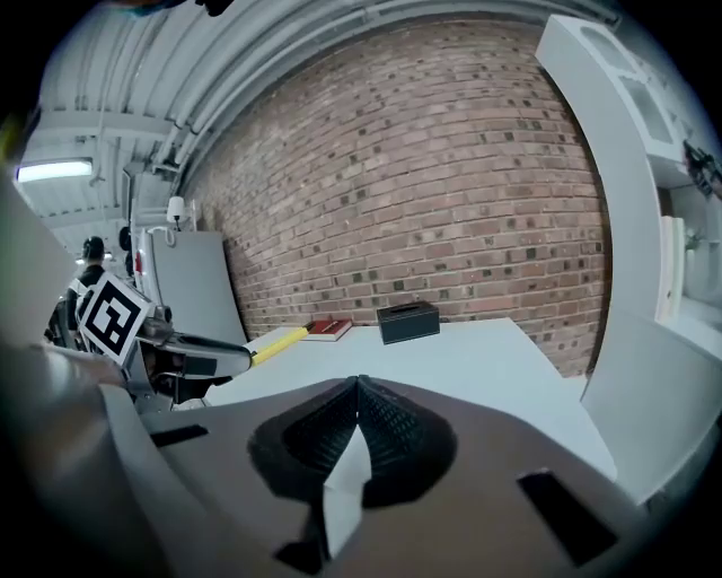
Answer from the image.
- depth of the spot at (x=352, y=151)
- Approx. 0.627 metres
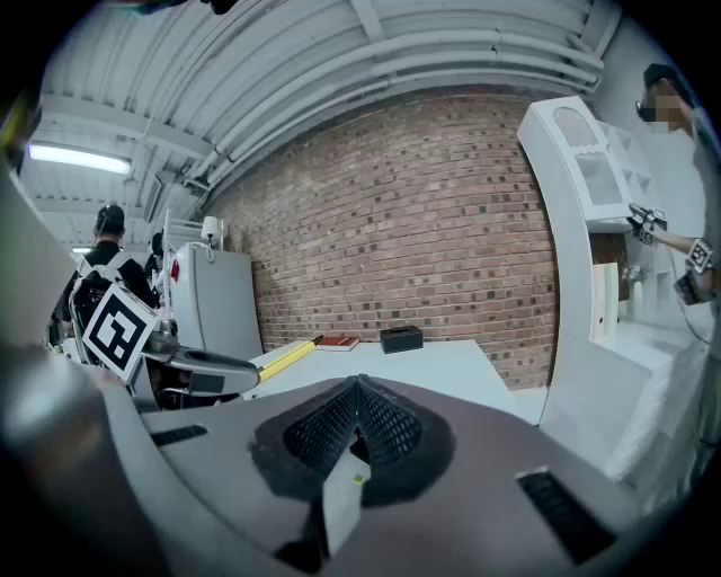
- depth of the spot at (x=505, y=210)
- Approx. 0.706 metres
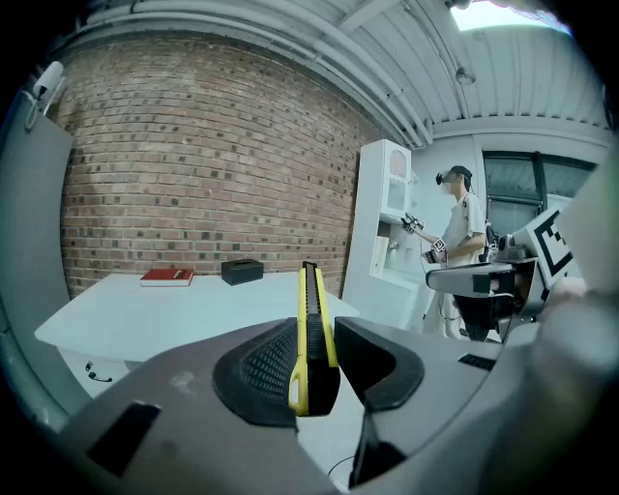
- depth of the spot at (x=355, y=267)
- Approx. 1.198 metres
